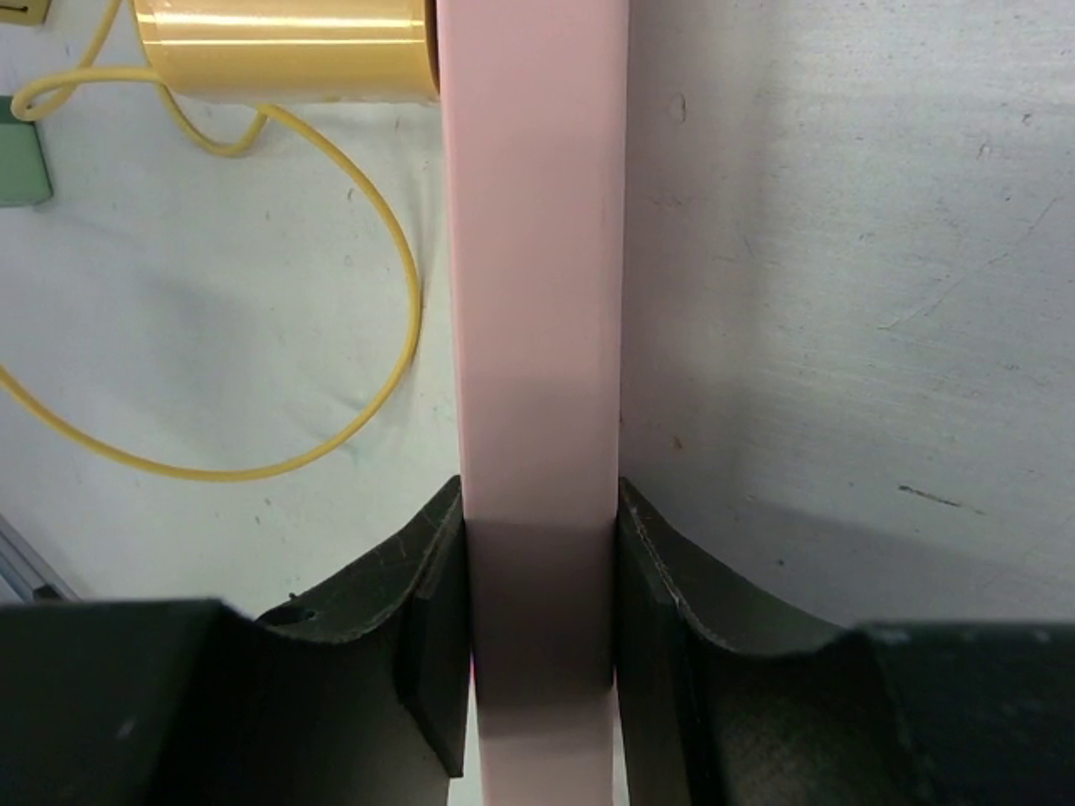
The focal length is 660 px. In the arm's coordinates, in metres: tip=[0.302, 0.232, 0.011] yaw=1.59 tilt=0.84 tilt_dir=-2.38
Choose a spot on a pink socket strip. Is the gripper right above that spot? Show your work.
Pink socket strip: pixel (531, 68)
Where the gripper would land: (568, 480)
Offset right in the image ≈ 0.023 m (as if seen from straight overhead; perspective puts the point's pixel left of the landing spot)
Offset up in the image ≈ 0.080 m
Image right, in the arm's axes = (cos(yaw), sin(yaw)) = (cos(1.59), sin(1.59)) = (-0.019, 1.000)
Image up, in the arm's axes = (-sin(yaw), cos(yaw)) = (-1.000, -0.019)
Move = offset right × image right + offset up × image up = 0.023 × (-0.019, 1.000) + 0.080 × (-1.000, -0.019) = (-0.080, 0.021) m
New position = tip + move = (0.302, 0.232) + (-0.080, 0.021) = (0.222, 0.253) m
Length of the move = √((-0.080)² + 0.021²) = 0.083 m
Lined up (within 0.02 m)? 0.083 ≥ 0.02, so no
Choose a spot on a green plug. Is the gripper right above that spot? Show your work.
Green plug: pixel (24, 175)
Where the gripper would land: (568, 480)
Offset right in the image ≈ -0.289 m
Offset up in the image ≈ 0.078 m
Image right, in the arm's axes = (cos(yaw), sin(yaw)) = (cos(1.59), sin(1.59)) = (-0.019, 1.000)
Image up, in the arm's axes = (-sin(yaw), cos(yaw)) = (-1.000, -0.019)
Move = offset right × image right + offset up × image up = -0.289 × (-0.019, 1.000) + 0.078 × (-1.000, -0.019) = (-0.073, -0.290) m
New position = tip + move = (0.302, 0.232) + (-0.073, -0.290) = (0.229, -0.058) m
Length of the move = √((-0.073)² + (-0.290)²) = 0.299 m
Lined up (within 0.02 m)? 0.299 ≥ 0.02, so no
